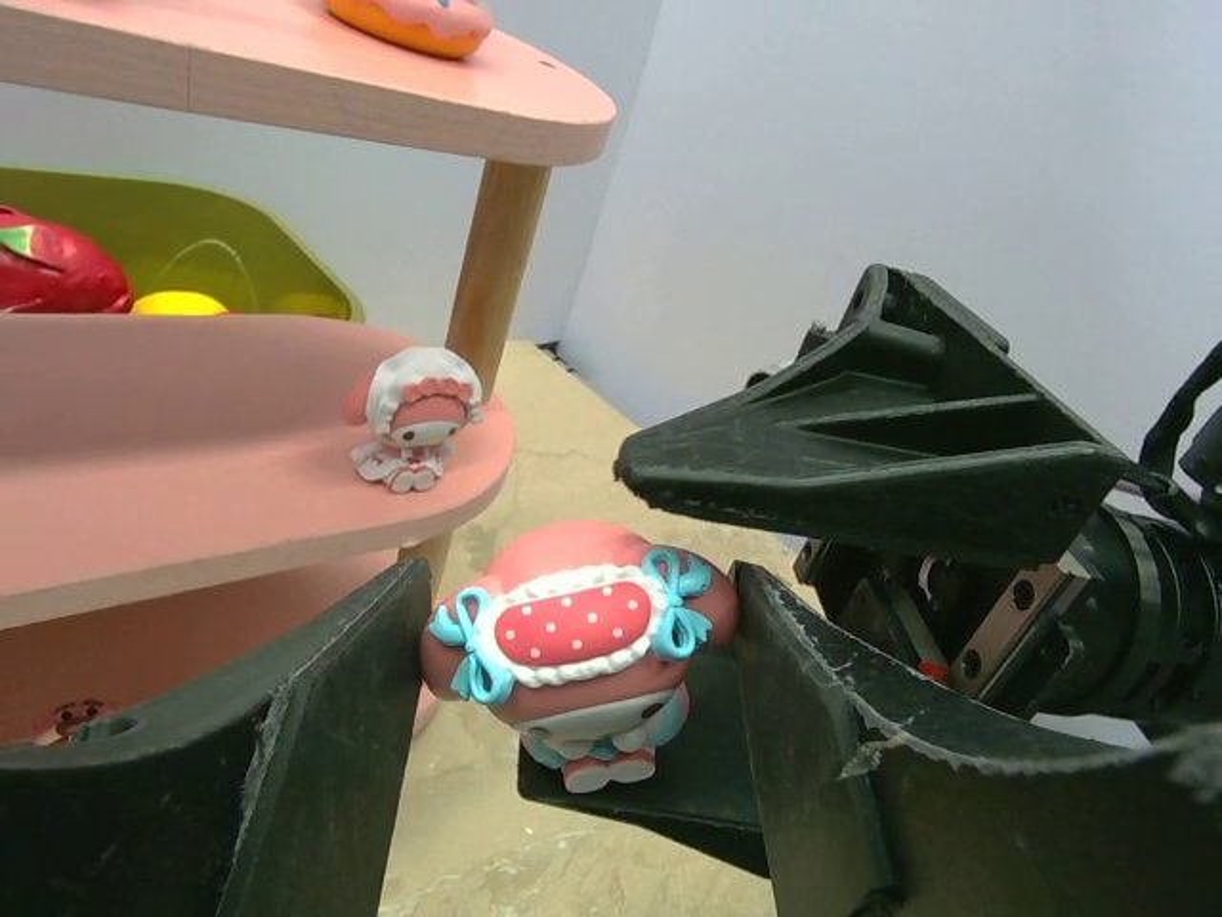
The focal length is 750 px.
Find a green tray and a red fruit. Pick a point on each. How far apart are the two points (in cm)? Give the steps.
Green tray: at (146, 220), depth ~ 57.5 cm
Red fruit: at (52, 268), depth ~ 47.7 cm
Gap in the image plane ~ 6.3 cm
Depth gap = 57.5 - 47.7 = 9.8 cm
Distance = sqrt(gap in the image plane**2 + depth gap**2) = sqrt(6.3**2 + 9.8**2) = 11.7 cm
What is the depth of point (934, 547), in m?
0.124
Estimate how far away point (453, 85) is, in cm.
22.8
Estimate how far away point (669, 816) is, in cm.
15.5
